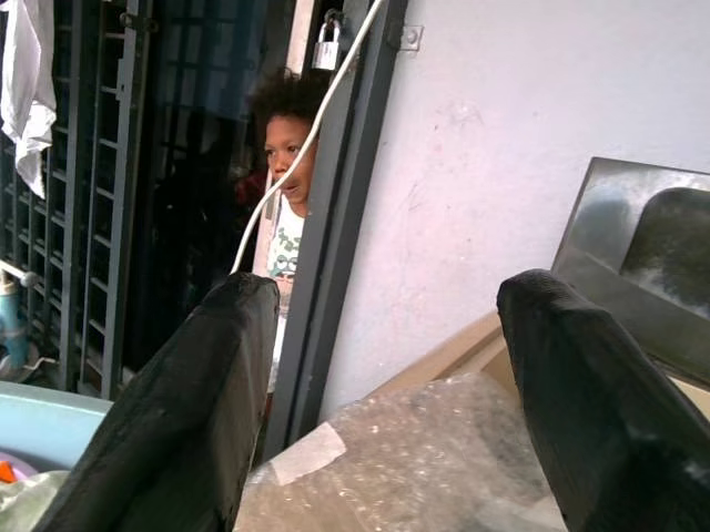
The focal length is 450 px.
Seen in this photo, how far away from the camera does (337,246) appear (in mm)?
761

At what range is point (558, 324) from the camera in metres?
0.074

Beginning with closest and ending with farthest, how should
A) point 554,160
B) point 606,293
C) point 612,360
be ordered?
point 612,360 < point 606,293 < point 554,160

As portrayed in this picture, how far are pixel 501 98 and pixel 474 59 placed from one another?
0.226 ft

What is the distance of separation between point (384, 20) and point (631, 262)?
489 mm

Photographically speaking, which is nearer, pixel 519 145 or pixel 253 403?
pixel 253 403

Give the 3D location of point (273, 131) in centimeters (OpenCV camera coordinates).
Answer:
(-18.4, -28.9, 99.0)

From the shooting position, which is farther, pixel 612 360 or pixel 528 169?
pixel 528 169

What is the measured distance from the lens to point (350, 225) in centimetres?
75.9

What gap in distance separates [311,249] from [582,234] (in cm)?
45.3

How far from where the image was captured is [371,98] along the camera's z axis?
0.695 metres

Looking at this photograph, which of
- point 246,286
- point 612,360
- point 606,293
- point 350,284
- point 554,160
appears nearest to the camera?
point 612,360

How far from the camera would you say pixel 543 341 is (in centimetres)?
7.9

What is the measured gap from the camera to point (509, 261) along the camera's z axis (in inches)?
25.13

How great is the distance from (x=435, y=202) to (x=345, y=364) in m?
0.341

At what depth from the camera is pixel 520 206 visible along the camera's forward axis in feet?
2.033

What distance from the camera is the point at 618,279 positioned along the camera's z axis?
0.416 m

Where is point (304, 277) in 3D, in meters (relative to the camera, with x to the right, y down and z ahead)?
(-0.093, 0.028, 0.795)

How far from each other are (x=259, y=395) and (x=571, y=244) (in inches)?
17.03

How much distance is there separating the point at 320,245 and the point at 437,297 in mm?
215

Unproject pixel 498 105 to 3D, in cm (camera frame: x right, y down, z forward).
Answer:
(19.4, -21.4, 61.4)

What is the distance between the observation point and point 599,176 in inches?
17.01
